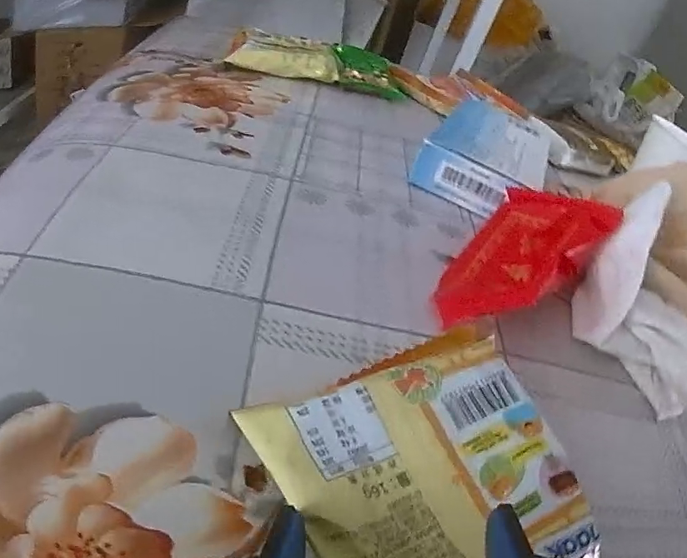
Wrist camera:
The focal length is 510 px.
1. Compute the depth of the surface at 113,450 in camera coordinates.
131mm
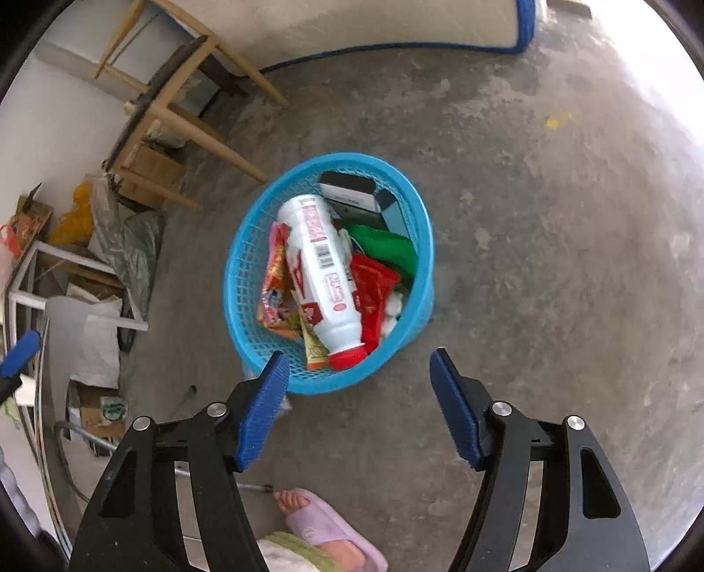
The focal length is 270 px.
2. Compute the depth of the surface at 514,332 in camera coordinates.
342mm
